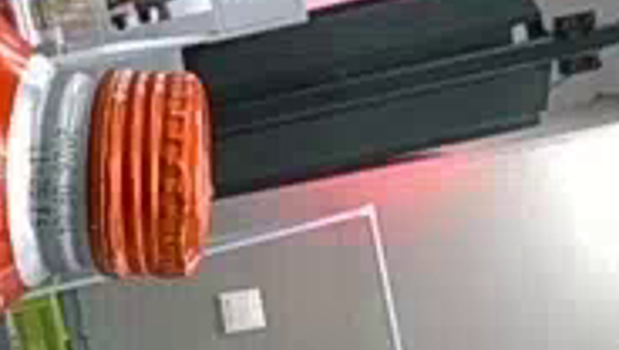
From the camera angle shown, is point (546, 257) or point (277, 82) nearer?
point (277, 82)

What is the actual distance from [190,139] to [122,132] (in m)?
0.013

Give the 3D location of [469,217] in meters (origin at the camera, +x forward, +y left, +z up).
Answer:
(2.307, -0.457, -0.124)

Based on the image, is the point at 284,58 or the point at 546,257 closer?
the point at 284,58

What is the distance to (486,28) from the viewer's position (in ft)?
4.968

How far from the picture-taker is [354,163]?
1.597 meters

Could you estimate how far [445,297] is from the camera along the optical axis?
233.5 cm

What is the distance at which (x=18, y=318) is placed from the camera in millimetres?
1887

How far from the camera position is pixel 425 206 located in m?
2.289

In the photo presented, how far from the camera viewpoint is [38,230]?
0.441ft

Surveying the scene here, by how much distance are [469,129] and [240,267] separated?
90.9 centimetres

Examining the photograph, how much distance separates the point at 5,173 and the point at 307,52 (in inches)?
54.89

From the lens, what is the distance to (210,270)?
7.310 ft

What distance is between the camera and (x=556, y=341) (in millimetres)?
2387

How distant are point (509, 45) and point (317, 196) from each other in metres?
0.908

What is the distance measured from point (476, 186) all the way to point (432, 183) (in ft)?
0.416

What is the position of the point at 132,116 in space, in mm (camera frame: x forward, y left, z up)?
(137, 34, 11)

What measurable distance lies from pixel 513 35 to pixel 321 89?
15.09 inches

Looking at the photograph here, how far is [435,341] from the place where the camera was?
2.352 meters

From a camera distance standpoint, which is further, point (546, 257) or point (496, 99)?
point (546, 257)

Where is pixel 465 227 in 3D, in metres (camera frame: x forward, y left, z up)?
(2.310, -0.447, -0.154)
